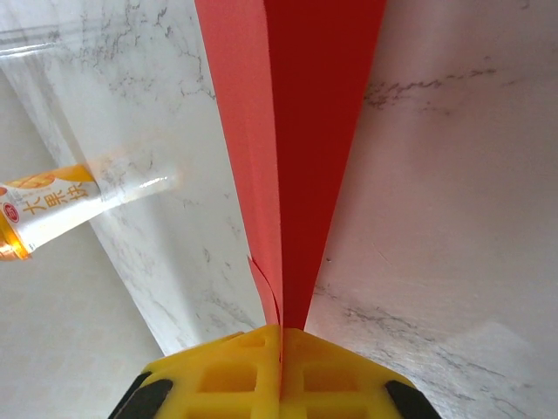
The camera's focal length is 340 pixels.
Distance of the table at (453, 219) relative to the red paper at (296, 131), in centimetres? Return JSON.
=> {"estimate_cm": 4.5}
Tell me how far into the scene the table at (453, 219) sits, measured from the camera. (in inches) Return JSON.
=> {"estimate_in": 3.3}
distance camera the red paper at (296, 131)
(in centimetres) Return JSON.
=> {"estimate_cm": 8.2}
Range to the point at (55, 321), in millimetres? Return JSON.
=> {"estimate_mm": 613}
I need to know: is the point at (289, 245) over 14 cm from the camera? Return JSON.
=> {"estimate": false}
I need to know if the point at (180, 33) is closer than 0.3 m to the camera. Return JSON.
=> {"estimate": true}
